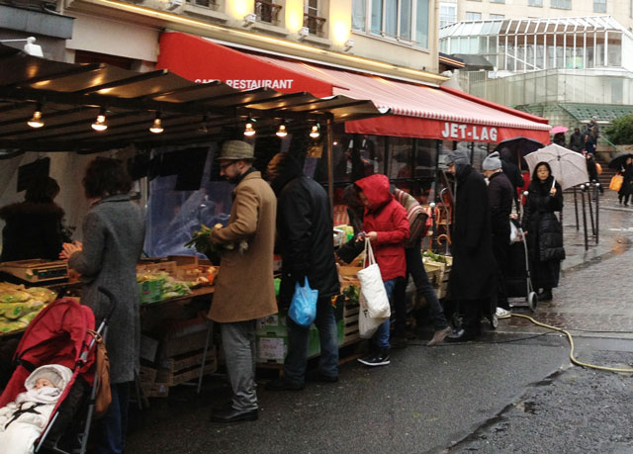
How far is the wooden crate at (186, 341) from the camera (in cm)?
656.8
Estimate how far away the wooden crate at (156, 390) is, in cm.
639.8
